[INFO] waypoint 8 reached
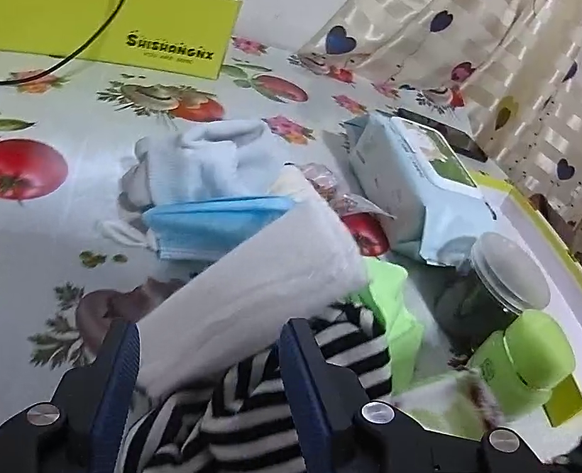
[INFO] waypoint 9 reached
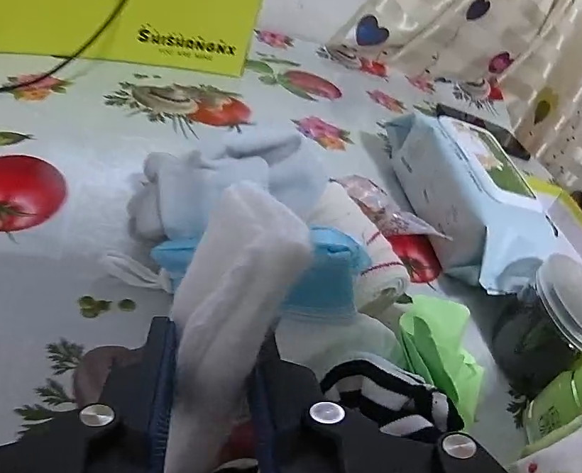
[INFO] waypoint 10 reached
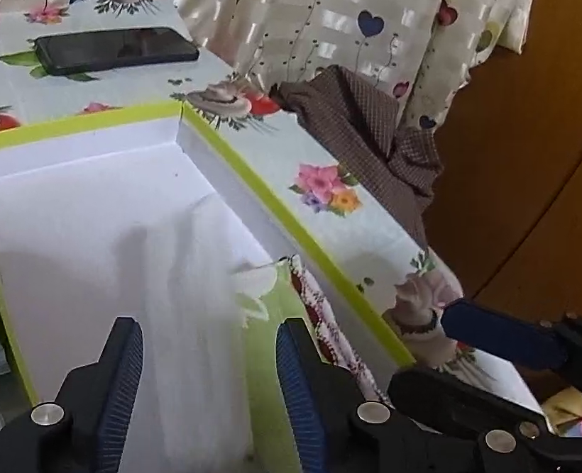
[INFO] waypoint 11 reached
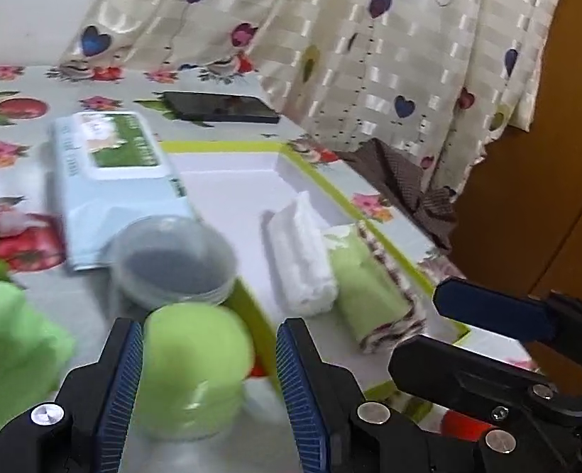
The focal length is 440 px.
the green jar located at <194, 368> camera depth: 179mm
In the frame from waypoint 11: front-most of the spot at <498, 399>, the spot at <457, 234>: the spot at <498, 399>
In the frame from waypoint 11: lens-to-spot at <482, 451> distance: 72mm
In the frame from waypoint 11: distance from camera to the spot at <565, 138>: 876mm
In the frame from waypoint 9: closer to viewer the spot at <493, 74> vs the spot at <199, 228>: the spot at <199, 228>
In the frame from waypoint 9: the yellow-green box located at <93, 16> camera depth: 325mm
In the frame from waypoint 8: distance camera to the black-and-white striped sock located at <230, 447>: 132mm
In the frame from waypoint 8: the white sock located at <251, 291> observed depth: 154mm
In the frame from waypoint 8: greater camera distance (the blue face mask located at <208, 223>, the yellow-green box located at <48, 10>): the yellow-green box
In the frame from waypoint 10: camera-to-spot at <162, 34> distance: 431mm
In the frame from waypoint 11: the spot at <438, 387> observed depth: 126mm
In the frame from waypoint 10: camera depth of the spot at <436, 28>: 736mm
